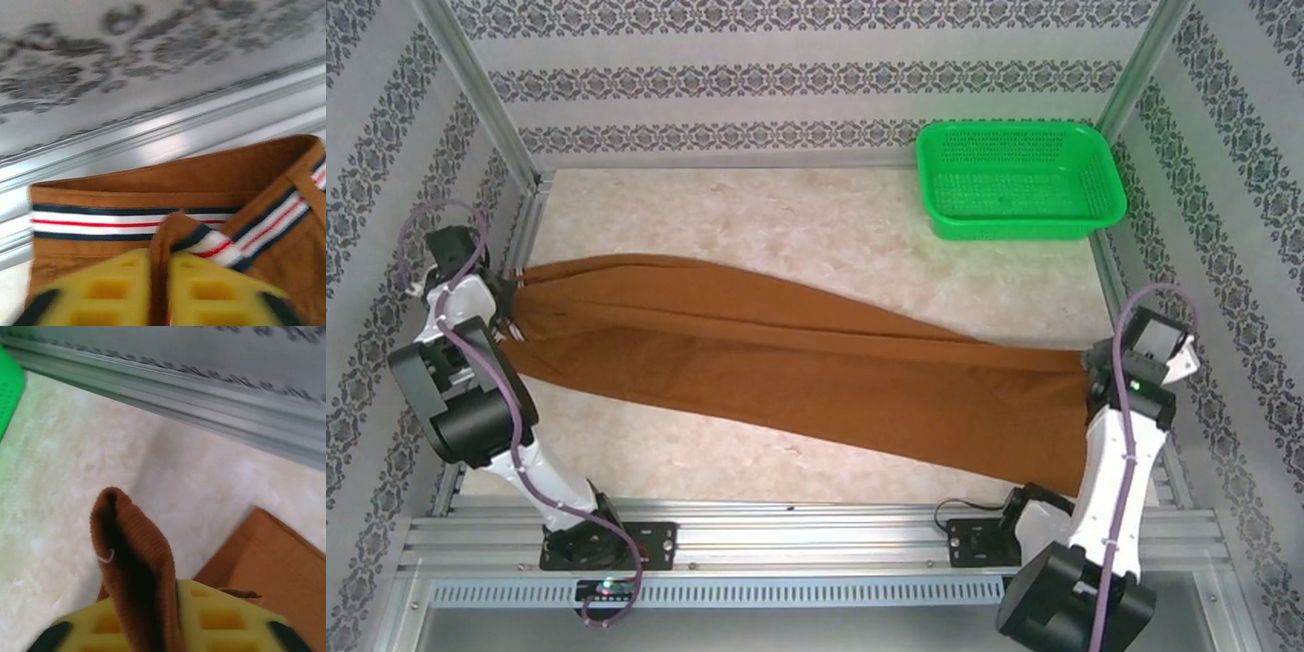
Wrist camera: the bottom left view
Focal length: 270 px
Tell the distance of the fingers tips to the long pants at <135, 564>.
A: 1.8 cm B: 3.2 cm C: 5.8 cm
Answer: B
